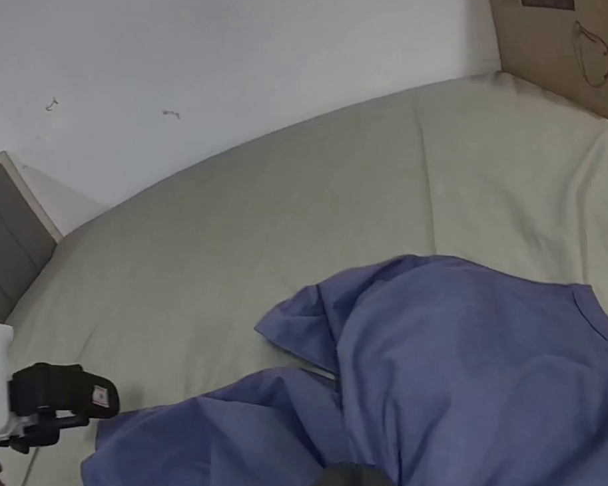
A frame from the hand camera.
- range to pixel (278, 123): 104 centimeters
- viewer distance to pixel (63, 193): 111 centimeters
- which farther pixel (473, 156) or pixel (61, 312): Pixel (61, 312)
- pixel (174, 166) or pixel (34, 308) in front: Pixel (34, 308)
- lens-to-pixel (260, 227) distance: 56 centimeters
